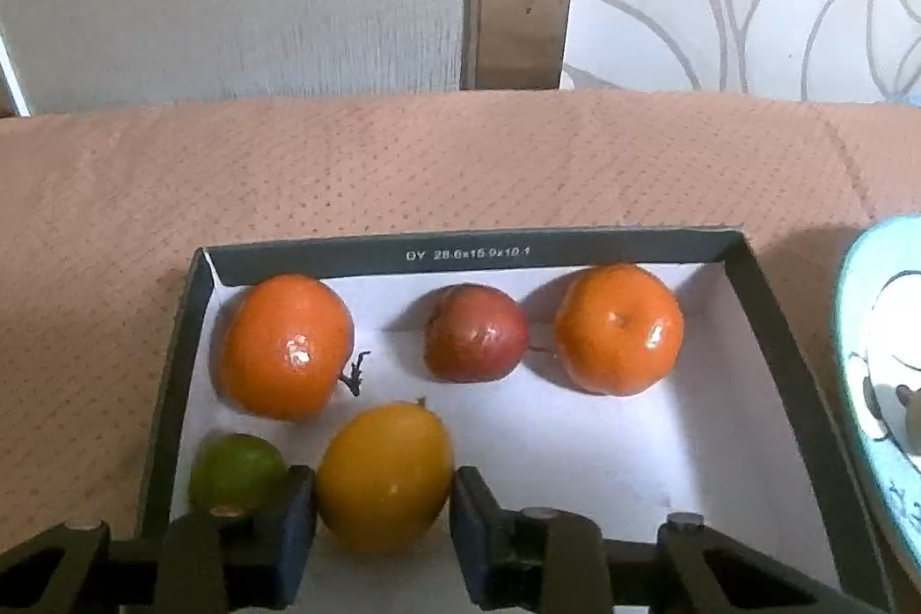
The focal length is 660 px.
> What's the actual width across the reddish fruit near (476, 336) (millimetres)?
~31 mm
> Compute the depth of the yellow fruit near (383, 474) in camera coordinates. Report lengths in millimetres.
~136 mm
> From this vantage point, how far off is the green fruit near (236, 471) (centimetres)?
~16.5 cm
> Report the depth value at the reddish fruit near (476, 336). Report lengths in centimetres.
~18.6 cm
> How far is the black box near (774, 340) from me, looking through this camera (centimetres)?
~17.3 cm
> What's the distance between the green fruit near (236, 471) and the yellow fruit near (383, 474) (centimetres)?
~4.9 cm
